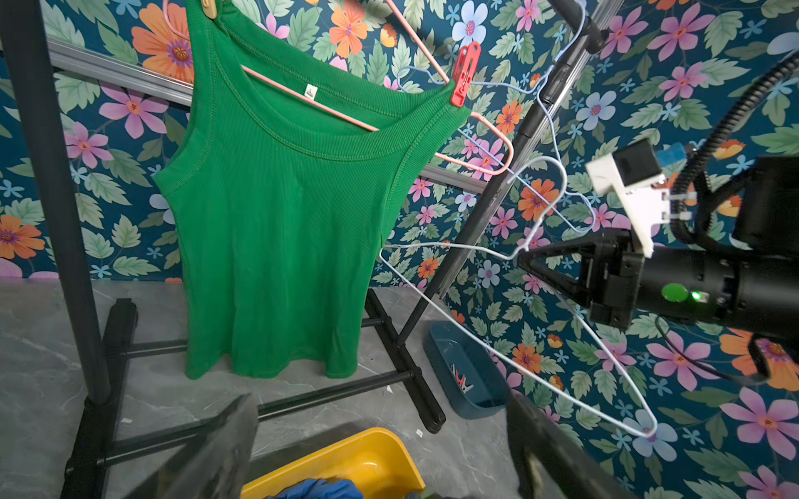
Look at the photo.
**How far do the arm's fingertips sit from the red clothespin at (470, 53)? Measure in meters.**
0.338

